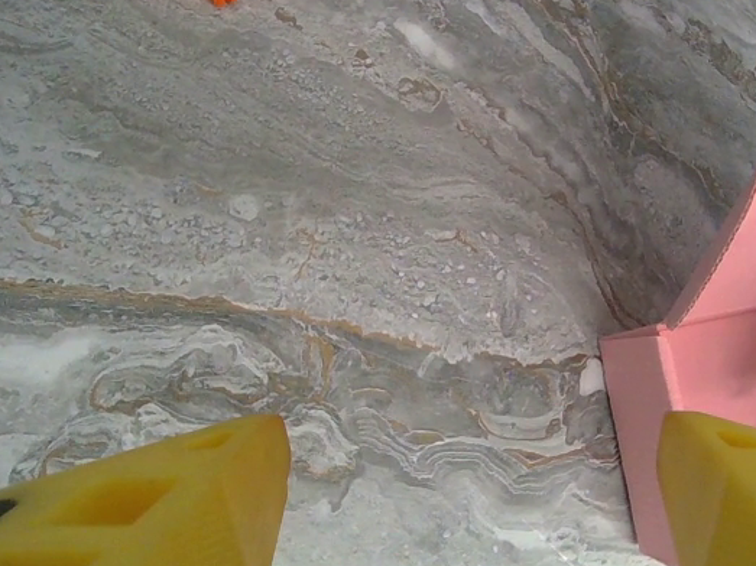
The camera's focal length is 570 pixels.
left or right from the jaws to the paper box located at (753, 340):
Right.
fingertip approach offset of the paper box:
213 mm.
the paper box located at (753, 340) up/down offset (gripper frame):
133 mm down.
